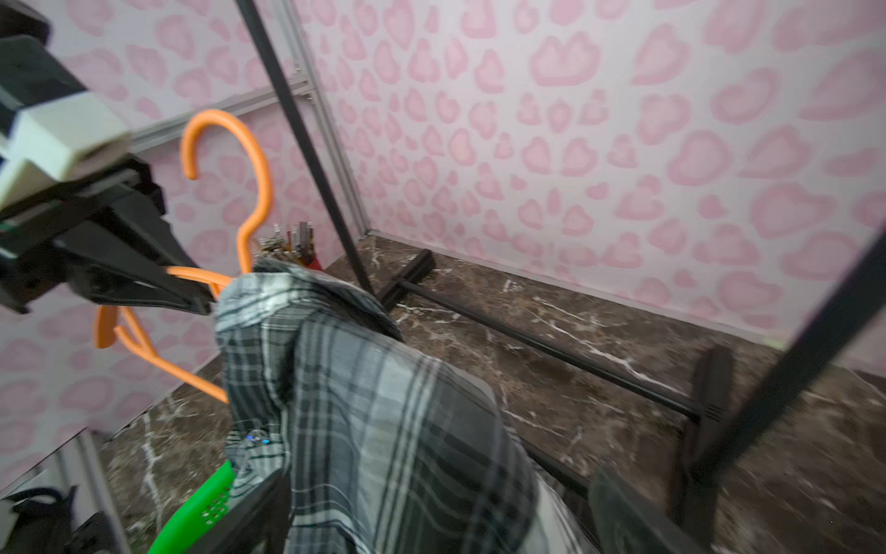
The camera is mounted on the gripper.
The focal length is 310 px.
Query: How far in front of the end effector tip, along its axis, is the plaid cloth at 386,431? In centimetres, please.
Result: About 3.6 centimetres
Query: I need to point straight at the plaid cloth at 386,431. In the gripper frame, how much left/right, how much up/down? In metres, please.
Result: Left: 0.026 metres, down: 0.036 metres
